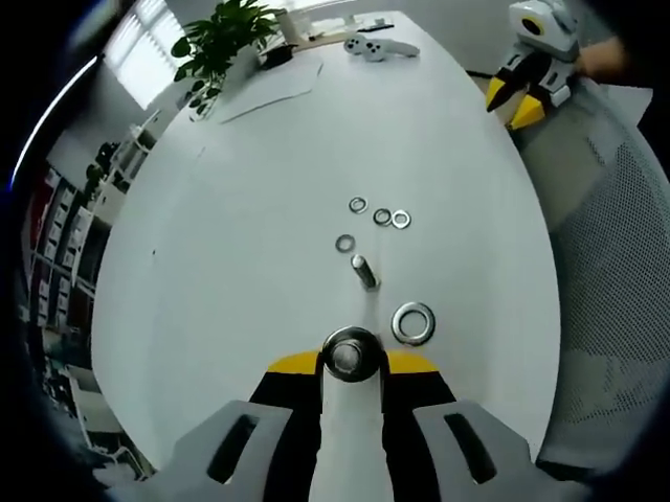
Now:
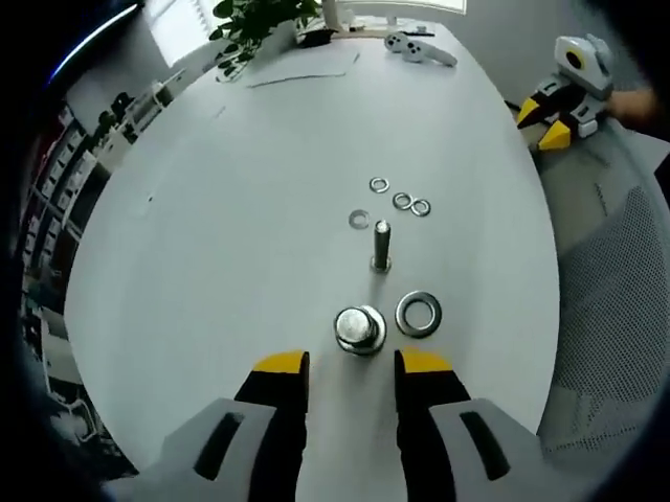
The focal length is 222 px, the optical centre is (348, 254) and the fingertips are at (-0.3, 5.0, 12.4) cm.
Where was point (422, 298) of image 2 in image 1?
[415, 309]
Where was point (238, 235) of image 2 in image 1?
[239, 275]
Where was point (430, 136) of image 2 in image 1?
[403, 140]
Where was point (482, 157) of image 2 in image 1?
[457, 151]
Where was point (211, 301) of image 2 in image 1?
[228, 338]
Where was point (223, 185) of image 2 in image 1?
[218, 228]
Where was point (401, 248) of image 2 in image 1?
[387, 265]
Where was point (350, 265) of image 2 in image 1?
[342, 286]
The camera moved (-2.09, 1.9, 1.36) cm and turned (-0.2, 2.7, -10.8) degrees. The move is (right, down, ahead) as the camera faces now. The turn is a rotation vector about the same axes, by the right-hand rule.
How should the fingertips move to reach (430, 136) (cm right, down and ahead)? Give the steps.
In image 1: (403, 140)
Lens distortion: too large to triangulate
Depth by eye ≈ 23.6 cm
Right of the camera ≈ 10.3 cm
Down from the camera ≈ -14.8 cm
From the fingertips = (right, down, depth) - fingertips = (10.3, -14.8, 23.6) - (-0.3, 5.0, 12.4) = (10.6, -19.8, 11.2) cm
Would closing now pinch that exact spot? no
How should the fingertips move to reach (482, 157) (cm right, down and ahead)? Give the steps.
In image 1: (457, 151)
Lens distortion: too large to triangulate
Depth by eye ≈ 21.6 cm
Right of the camera ≈ 16.3 cm
Down from the camera ≈ -11.9 cm
From the fingertips = (right, down, depth) - fingertips = (16.3, -11.9, 21.6) - (-0.3, 5.0, 12.4) = (16.6, -16.9, 9.2) cm
Would closing now pinch that exact spot? no
